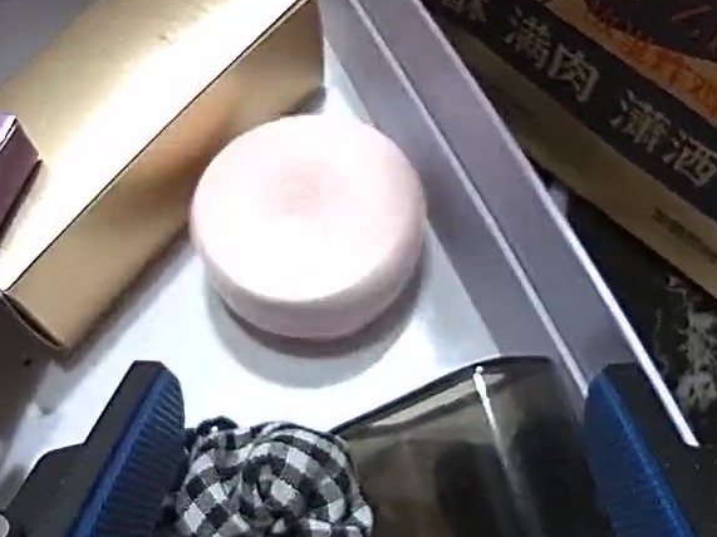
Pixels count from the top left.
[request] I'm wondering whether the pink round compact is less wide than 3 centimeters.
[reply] No.
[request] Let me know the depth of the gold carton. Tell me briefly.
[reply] It's about 16.9 centimeters away.
